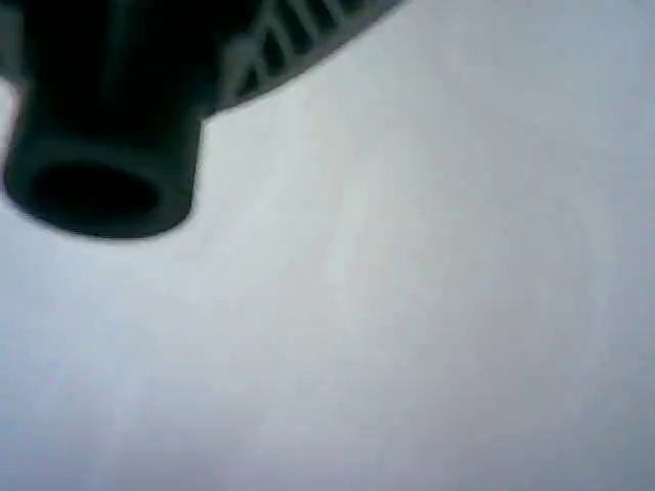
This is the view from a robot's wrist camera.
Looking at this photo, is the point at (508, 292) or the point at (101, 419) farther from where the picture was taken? The point at (101, 419)
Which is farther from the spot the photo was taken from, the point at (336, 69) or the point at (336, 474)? The point at (336, 474)
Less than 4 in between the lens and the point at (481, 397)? No
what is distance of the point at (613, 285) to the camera 8.0 in
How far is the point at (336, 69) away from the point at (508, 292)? 4.7 in
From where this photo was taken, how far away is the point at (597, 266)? 7.9 in
